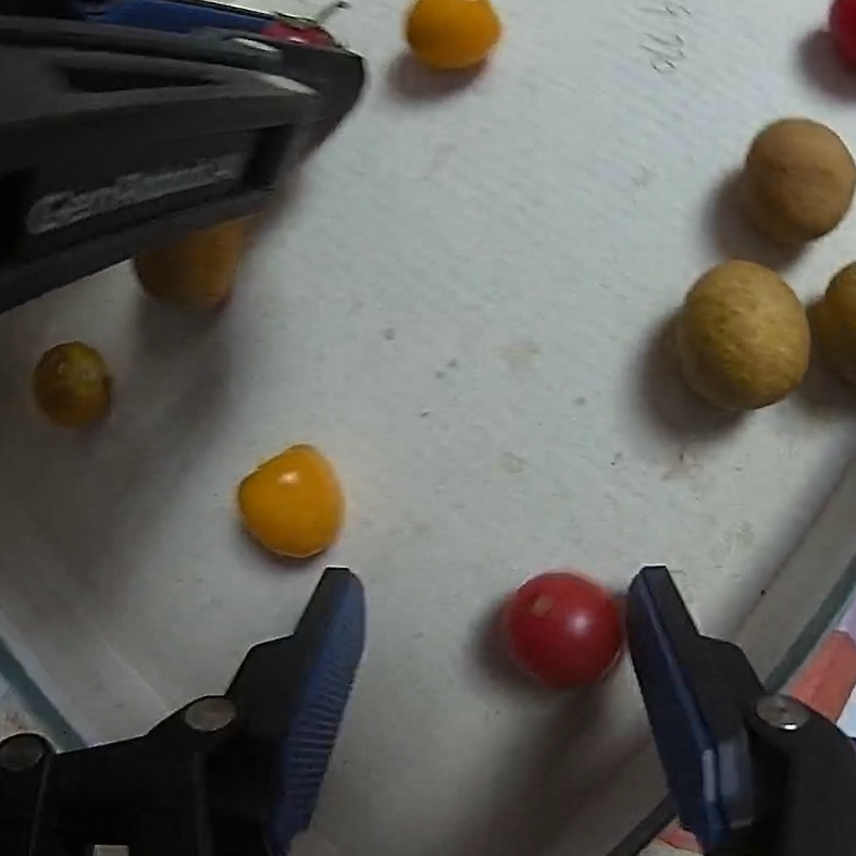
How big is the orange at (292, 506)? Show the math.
Real size ≈ 2.2 cm
Endpoints: (269, 459), (316, 553)
Size in the image = sqrt((316 - 269)^2 + (553 - 459)^2) = 105 px
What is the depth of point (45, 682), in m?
0.127
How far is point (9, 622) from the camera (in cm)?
13.3
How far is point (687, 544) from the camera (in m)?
0.130
